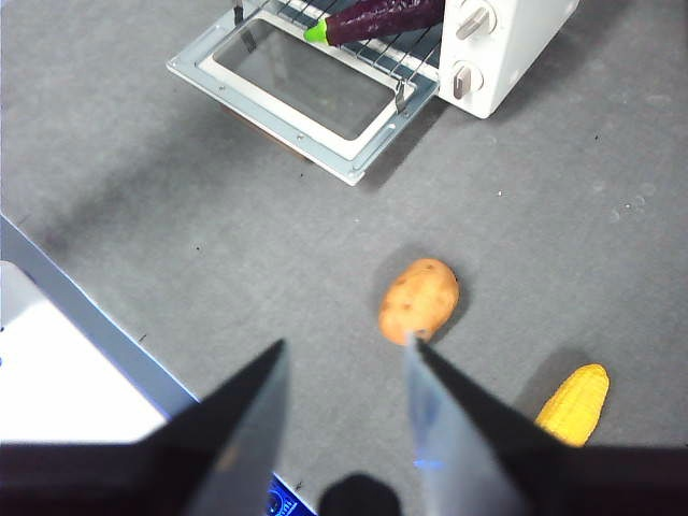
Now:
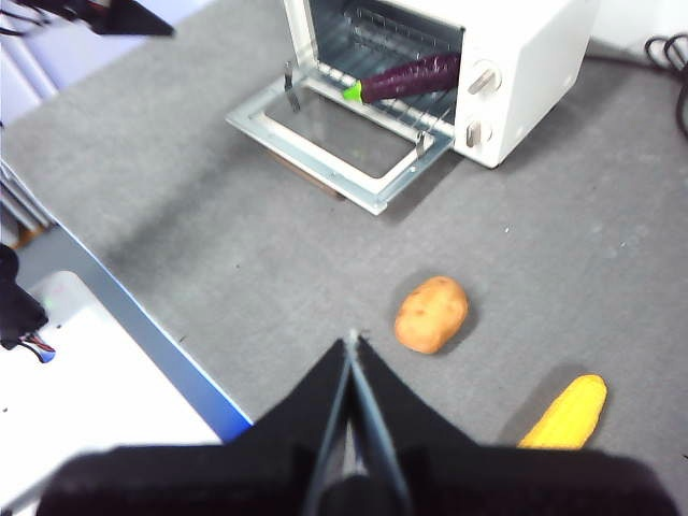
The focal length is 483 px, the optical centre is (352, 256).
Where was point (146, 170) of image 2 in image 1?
[81, 132]
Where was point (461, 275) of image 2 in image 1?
[450, 250]
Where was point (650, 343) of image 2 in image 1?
[655, 320]
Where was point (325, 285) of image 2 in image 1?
[298, 268]
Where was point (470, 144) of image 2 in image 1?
[458, 96]
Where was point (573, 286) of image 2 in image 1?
[573, 258]
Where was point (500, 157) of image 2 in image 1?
[492, 107]
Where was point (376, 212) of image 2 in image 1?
[352, 183]
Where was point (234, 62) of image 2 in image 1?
out of view
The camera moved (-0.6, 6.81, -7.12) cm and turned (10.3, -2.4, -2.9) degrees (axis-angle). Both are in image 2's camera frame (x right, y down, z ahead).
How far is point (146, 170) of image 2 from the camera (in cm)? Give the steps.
In image 1: (81, 132)
Lens distortion: small
Corrected for the turn = (81, 132) rotated by (-10.3, 2.4, 2.9) degrees = (119, 211)
Disparity in y = 211 - 170 = 41 px
Pixels from centre = 211 - 256 = -45 px
Depth = (focal length · move down - pixels from centre · move ahead) / disparity = (483 · 6.81 - (-45) · (-7.12)) / 41 = (3289.23 - 320.4) / 41 = 2968.83 / 41 = 72.4 cm
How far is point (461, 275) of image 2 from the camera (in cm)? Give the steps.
In image 1: (450, 250)
Lens distortion: small
Corrected for the turn = (450, 250) rotated by (-10.3, 2.4, 2.9) degrees = (471, 344)
Disparity in y = 344 - 275 = 69 px
Pixels from centre = 344 - 256 = 88 px
Depth = (focal length · move down - pixels from centre · move ahead) / disparity = (483 · 6.81 - 88 · (-7.12)) / 69 = (3289.23 - (-626.56)) / 69 = 3915.79 / 69 = 56.8 cm
